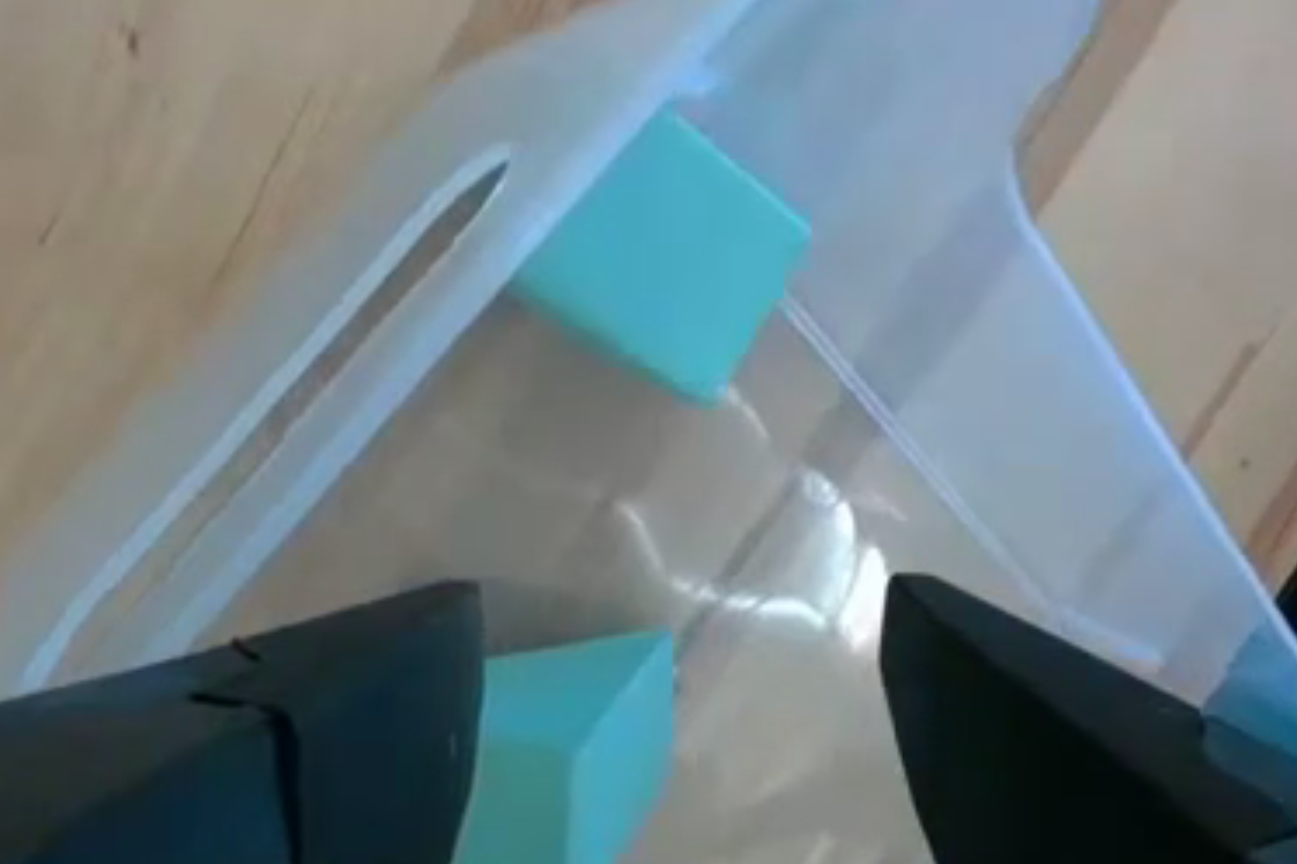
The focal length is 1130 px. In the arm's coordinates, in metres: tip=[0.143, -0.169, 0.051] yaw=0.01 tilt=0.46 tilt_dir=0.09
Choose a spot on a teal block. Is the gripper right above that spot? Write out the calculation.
Teal block: at (657, 268)
Where the gripper would land: (466, 459)
Gap right in the image ≈ 0.017 m
Gap up in the image ≈ 0.029 m
Image right, in the arm's axes = (cos(yaw), sin(yaw)) = (cos(0.01), sin(0.01)) = (1.000, 0.010)
Image up, in the arm's axes = (-sin(yaw), cos(yaw)) = (-0.010, 1.000)
Move = gap right × image right + gap up × image up = 0.017 × (1.000, 0.010) + 0.029 × (-0.010, 1.000) = (0.017, 0.029) m
New position = tip + move = (0.143, -0.169) + (0.017, 0.029) = (0.160, -0.140) m
Length of the move = √(0.017² + 0.029²) = 0.034 m
Lined up (within 0.02 m)? 0.034 ≥ 0.02, so no
